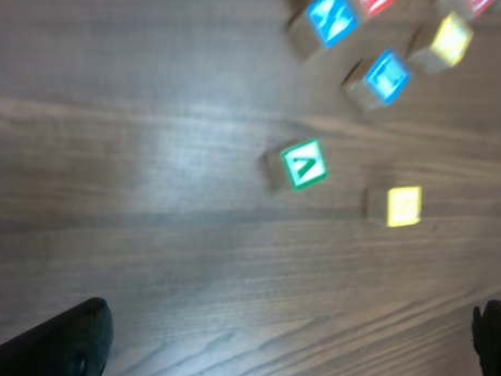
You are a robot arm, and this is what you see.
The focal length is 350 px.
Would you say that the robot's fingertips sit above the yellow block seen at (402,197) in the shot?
No.
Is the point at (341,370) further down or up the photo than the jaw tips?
In the photo, the point at (341,370) appears further down.
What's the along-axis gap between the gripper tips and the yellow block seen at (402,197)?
About 6.9 inches along the axis.
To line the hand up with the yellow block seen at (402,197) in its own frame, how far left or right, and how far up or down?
The in-plane displacement from the gripper axis to the yellow block seen at (402,197) amounts to 3.5 inches to the right and 2.0 inches down.
